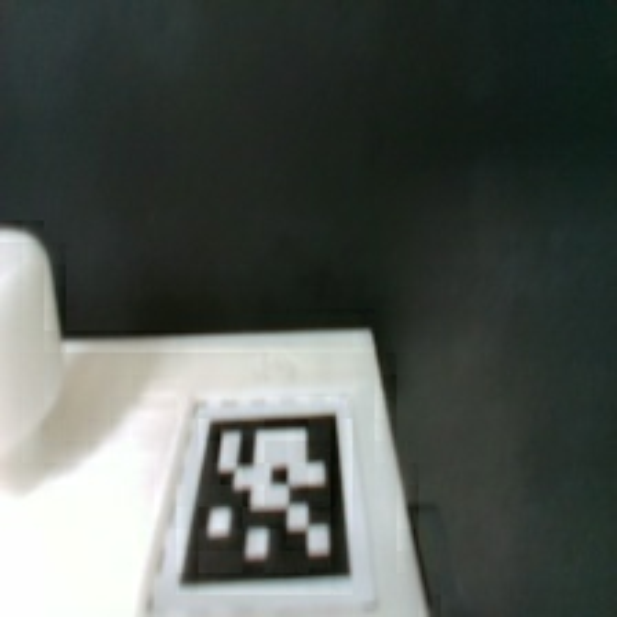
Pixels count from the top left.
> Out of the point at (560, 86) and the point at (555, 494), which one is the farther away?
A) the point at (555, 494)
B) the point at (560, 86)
A
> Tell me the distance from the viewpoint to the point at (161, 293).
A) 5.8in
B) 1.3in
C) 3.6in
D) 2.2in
C
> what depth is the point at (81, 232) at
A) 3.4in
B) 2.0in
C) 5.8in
A
